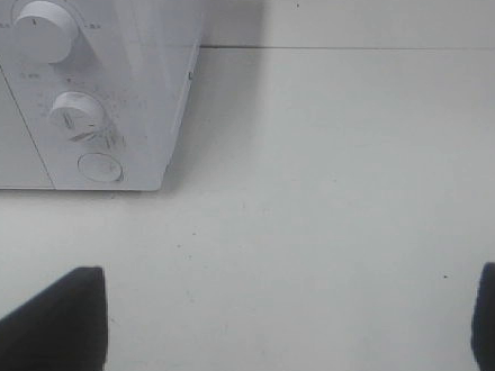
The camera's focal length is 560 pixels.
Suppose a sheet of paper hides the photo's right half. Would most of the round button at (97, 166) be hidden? No
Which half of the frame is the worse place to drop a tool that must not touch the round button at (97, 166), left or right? Left
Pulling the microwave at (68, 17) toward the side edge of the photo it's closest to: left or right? Left
